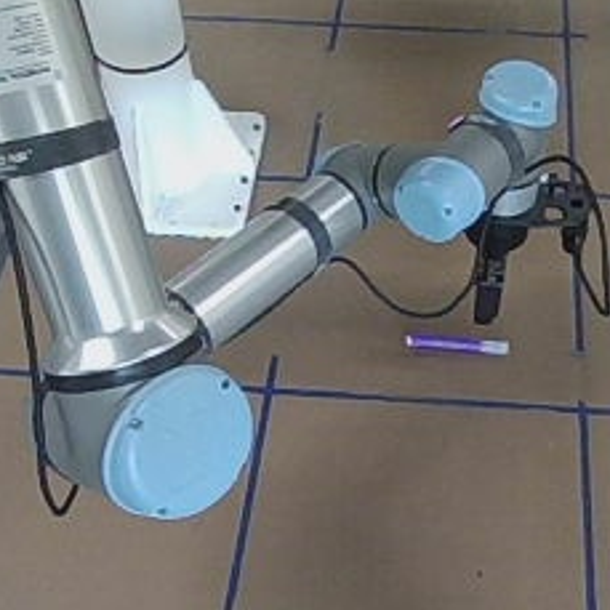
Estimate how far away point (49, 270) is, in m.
0.67
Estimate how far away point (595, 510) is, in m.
1.16
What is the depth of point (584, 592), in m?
1.09
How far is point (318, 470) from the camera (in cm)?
118.7
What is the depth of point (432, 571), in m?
1.11
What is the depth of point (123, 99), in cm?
131.8
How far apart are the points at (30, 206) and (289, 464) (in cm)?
58.4
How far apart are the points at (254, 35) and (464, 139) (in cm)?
92.5
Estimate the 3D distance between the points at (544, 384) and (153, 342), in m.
0.68
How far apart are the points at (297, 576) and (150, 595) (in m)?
0.16
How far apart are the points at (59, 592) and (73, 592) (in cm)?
1.5
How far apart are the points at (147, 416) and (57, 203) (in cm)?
15.2
